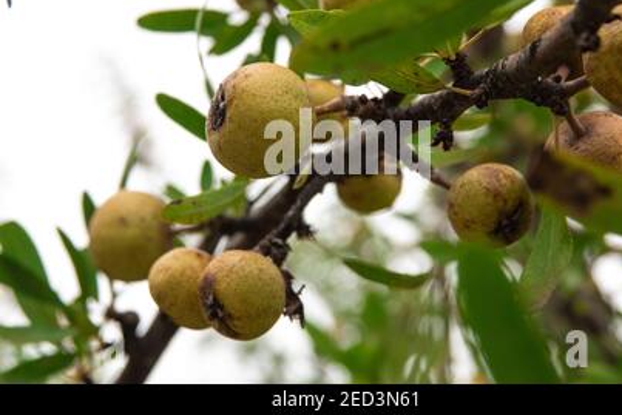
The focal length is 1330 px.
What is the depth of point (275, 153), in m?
0.346
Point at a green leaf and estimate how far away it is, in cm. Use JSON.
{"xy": [412, 19], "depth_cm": 29.0}
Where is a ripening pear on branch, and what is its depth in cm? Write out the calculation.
Position in the image: (253, 116)
Edges: (224, 165), (283, 67)
Span in the image = sqrt((283 - 224)^2 + (165 - 67)^2) = 114 px
Physical span: about 3.0 cm
Distance from the camera = focal length * physical span / span in the image = 1330 * 3.0 / 114 = 35.0 cm
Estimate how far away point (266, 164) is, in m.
0.349
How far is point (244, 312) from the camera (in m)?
0.373
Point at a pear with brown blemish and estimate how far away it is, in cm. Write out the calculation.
Position in the image: (243, 293)
Edges: (232, 250), (252, 338)
Span in the image = sqrt((252 - 232)^2 + (338 - 250)^2) = 90 px
Physical span: about 2.5 cm
Distance from the camera = focal length * physical span / span in the image = 1330 * 2.5 / 90 = 36.9 cm
